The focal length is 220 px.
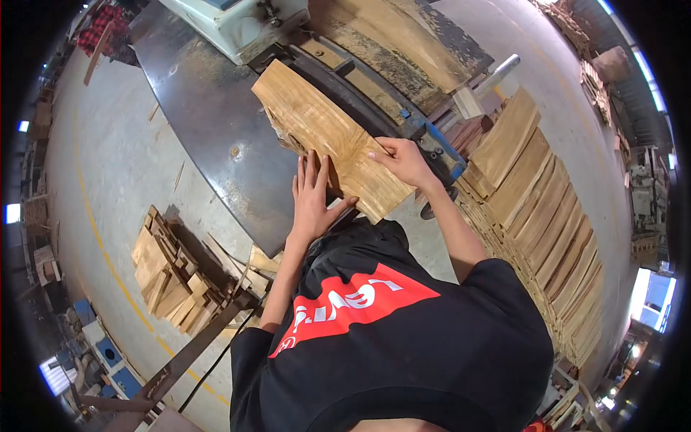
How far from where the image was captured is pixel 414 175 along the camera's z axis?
380 mm

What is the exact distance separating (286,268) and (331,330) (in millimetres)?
229

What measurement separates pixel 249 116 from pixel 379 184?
1.299 ft

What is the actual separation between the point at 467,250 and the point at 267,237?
459mm

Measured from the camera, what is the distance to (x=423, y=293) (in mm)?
231

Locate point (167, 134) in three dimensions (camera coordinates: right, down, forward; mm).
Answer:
(-1449, -701, 1274)

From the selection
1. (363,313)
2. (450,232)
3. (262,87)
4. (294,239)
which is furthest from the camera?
(262,87)

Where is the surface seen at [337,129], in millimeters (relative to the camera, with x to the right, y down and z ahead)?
(-15, -198, 455)

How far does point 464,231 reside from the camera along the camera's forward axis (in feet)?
1.21

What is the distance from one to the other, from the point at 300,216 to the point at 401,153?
0.763 feet

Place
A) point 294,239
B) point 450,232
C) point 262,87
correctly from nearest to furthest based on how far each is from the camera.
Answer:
point 450,232, point 294,239, point 262,87

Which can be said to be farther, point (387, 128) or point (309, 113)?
point (387, 128)

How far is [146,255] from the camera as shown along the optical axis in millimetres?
1029

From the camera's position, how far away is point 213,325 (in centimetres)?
89.6

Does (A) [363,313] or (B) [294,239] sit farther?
(B) [294,239]

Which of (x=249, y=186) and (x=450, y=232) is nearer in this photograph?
(x=450, y=232)

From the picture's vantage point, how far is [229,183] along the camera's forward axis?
0.53 m

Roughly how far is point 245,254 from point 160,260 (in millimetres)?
614

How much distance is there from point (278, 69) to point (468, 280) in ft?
2.14

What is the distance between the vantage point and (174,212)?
134.7 cm

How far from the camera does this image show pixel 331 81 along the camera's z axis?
1.646 feet

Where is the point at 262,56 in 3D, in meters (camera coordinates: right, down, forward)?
(-0.245, -0.490, 0.492)

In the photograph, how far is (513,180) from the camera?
0.66 metres
